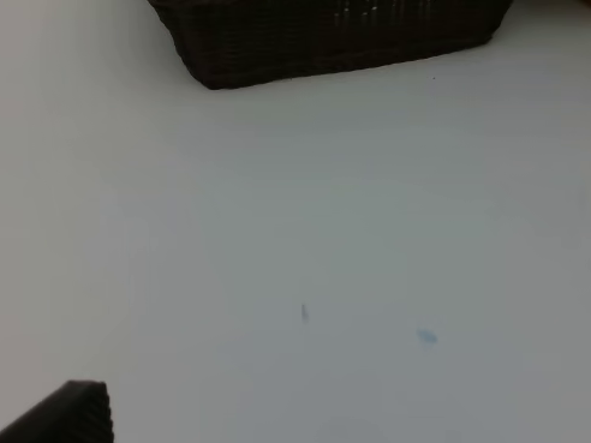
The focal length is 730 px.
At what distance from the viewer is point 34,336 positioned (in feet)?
1.391

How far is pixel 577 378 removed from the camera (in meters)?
0.404

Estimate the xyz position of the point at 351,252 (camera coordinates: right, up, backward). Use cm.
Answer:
(3.5, -2.0, -45.8)

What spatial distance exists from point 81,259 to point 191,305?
0.077 meters

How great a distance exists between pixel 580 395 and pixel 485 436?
5.9cm

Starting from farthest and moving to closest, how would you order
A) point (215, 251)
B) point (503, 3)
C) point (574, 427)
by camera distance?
1. point (503, 3)
2. point (215, 251)
3. point (574, 427)

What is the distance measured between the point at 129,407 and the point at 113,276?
87 mm

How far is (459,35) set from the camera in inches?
21.83

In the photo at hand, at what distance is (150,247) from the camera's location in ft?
1.515

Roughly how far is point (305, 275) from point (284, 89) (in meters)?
0.168

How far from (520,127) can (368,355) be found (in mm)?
221

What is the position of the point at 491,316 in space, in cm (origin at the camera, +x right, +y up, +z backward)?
(11.7, -5.7, -42.9)

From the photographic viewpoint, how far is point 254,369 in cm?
41.0

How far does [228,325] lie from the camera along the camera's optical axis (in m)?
0.427

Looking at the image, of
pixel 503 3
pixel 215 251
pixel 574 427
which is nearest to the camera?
pixel 574 427

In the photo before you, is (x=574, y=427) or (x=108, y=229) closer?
(x=574, y=427)

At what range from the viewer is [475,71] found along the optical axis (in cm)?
56.3

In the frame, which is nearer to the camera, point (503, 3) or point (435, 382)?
point (435, 382)

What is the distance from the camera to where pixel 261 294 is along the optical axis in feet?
1.444

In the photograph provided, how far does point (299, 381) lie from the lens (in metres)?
0.405

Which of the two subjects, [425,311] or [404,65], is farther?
[404,65]

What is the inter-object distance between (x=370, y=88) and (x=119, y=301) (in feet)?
0.807

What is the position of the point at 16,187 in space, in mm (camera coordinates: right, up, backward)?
(-181, 22, -490)
